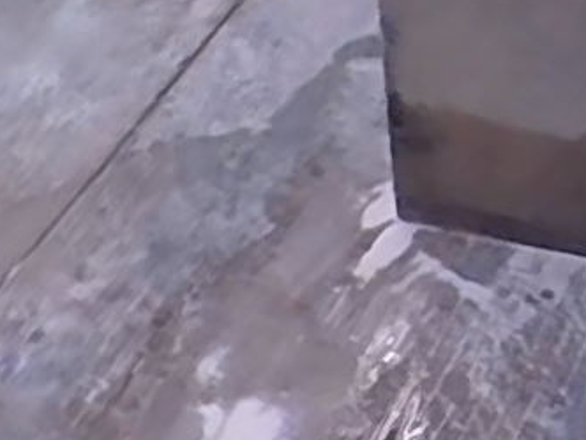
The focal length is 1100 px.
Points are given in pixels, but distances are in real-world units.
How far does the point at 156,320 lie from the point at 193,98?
1.446 ft

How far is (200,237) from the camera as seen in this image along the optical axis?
159.2 cm

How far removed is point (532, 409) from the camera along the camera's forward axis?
4.445 ft

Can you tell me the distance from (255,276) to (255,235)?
72 mm

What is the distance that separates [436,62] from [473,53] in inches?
2.14

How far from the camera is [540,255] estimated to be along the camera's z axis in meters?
1.488

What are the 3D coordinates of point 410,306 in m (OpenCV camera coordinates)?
(0.160, 0.117, 1.479)

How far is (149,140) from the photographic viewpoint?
68.23 inches

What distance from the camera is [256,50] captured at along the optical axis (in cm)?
183.5

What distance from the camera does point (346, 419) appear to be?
138.6 centimetres

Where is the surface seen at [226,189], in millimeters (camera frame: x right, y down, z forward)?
(-93, -43, 1635)

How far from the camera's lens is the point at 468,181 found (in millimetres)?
1427

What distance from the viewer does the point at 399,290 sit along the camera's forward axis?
149.3 cm

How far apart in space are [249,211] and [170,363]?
0.895ft

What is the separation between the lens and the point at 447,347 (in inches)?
56.30

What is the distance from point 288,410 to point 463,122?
1.393 feet

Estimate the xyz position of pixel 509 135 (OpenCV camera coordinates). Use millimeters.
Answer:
(265, -104, 1326)
